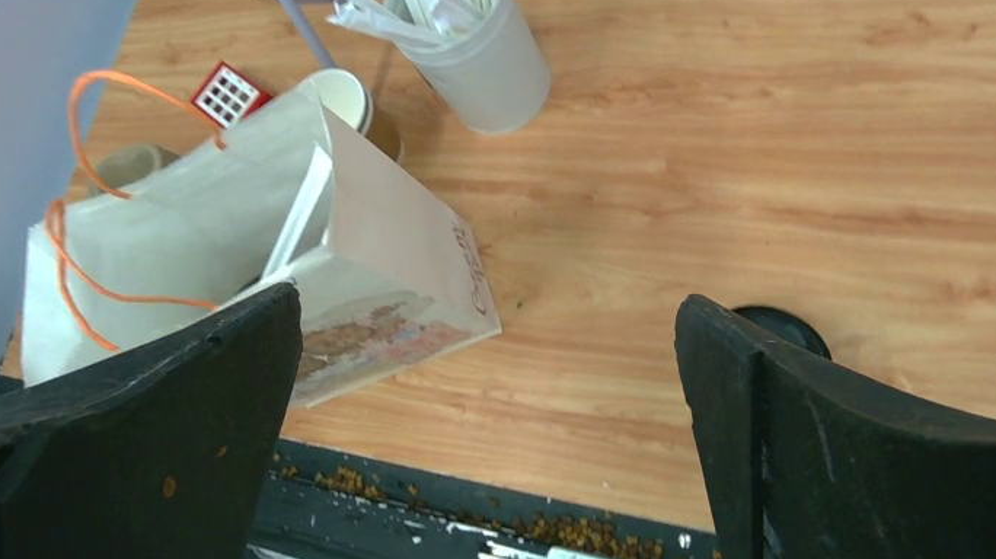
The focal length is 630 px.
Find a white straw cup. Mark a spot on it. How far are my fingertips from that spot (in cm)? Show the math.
Where the fingertips would meet: pixel (485, 296), depth ≈ 14.9 cm
White straw cup: pixel (488, 72), depth ≈ 53.2 cm
Ahead = object depth − fingertip depth = 53.2 − 14.9 = 38.3 cm
Right of the fingertips ≈ -1.3 cm
Down from the fingertips ≈ -14.4 cm
Total distance = √(ahead² + right² + down²) = √(38.3² + (-1.3)² + (-14.4)²) = 40.9 cm
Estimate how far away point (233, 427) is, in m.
0.112
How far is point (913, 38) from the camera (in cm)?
53.2
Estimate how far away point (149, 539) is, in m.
0.087
